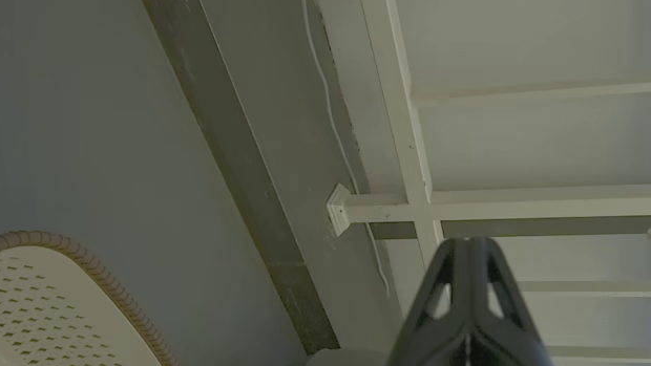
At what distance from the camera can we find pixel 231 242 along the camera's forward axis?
0.798m

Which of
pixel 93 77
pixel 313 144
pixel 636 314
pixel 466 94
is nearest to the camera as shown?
pixel 93 77

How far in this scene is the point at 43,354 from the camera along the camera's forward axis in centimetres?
49.8

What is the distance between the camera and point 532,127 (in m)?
0.970

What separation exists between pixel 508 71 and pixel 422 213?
32.1 cm

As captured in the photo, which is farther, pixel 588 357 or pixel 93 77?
pixel 588 357

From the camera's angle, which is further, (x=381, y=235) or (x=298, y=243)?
(x=381, y=235)

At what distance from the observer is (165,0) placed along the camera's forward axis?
2.178ft

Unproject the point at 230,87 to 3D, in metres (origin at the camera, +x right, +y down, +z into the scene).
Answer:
(-0.114, -0.119, 0.702)

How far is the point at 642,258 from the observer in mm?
977

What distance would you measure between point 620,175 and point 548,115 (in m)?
0.204

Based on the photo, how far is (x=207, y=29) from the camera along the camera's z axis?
0.669m

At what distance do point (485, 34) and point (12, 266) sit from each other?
78.2 centimetres

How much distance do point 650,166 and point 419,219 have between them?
493mm

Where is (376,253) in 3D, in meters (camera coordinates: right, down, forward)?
(0.109, 0.151, 1.106)

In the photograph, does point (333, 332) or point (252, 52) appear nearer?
point (252, 52)

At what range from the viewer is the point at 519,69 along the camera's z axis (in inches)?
36.32

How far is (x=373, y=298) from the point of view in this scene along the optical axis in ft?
3.606

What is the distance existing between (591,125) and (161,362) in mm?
835

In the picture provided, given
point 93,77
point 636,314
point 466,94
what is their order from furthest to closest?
point 636,314, point 466,94, point 93,77

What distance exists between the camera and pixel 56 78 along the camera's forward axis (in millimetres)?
572

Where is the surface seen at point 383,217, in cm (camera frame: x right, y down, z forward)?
(10.3, 6.1, 91.0)

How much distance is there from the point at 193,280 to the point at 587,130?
74.6cm
